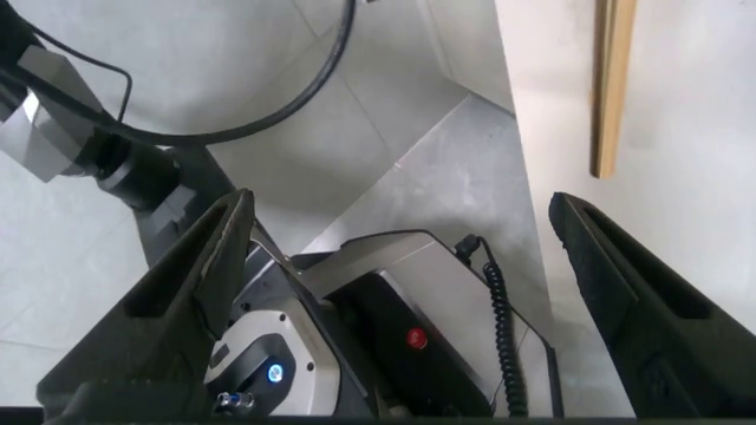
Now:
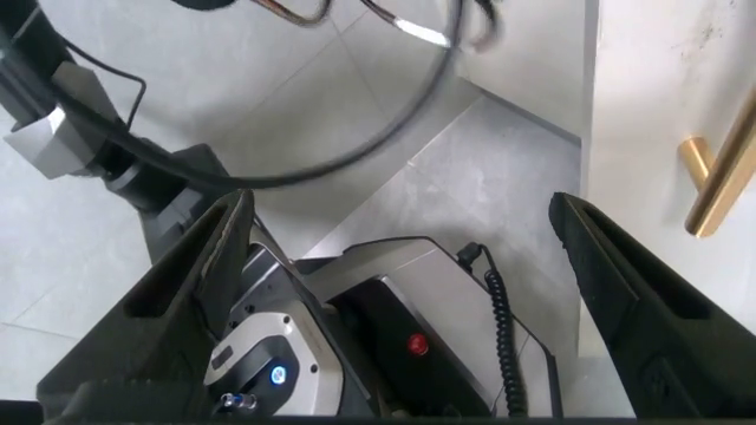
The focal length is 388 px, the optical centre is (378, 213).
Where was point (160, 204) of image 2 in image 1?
[153, 202]
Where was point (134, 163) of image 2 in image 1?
[126, 159]
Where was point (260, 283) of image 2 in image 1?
[255, 281]
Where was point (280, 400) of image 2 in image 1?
[277, 399]
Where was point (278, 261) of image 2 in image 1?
[273, 258]
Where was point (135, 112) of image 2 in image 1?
[125, 110]
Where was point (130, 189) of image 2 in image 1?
[123, 187]
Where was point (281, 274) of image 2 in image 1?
[277, 271]
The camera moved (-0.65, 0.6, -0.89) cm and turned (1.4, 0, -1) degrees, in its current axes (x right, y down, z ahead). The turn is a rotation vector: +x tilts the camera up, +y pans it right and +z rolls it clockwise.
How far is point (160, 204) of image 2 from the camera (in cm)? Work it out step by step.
Match in image 1: (153, 202)
Lens distortion: small
Corrected for the turn = (153, 202) rotated by (-1.4, 0, 1) degrees = (153, 208)
Shift in x = 153 - 160 = -7 px, too small to triangulate
Depth ≈ 59.1 cm
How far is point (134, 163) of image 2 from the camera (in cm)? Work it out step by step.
Match in image 1: (126, 159)
Lens distortion: small
Corrected for the turn = (126, 159) rotated by (-1.4, 0, 1) degrees = (128, 164)
Shift in x = 128 - 134 = -6 px, too small to triangulate
Depth ≈ 53.4 cm
